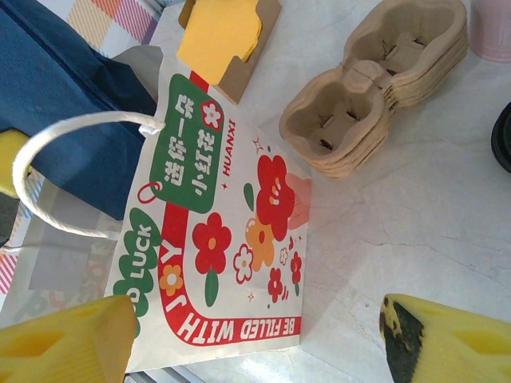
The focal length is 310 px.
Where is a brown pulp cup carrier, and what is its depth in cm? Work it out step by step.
Position in the image: (409, 43)
Edge pixels: (345, 46), (411, 105)
Size in pixels = √((411 − 345)² + (105 − 46)²) = 89 px
Real size ≈ 10.1 cm
Depth = focal length × real size / size in pixels = 310 × 10.1 / 89 = 35.2 cm
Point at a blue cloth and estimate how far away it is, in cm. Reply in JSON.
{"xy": [56, 79], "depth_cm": 18.6}
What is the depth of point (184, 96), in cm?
22.0
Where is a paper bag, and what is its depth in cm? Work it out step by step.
Position in the image: (208, 265)
Edge pixels: (199, 360), (219, 93)
Size in pixels = √((219 − 199)² + (360 − 93)²) = 268 px
Real size ≈ 20.0 cm
Depth = focal length × real size / size in pixels = 310 × 20.0 / 268 = 23.1 cm
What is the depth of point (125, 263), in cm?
17.5
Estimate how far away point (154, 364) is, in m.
0.183
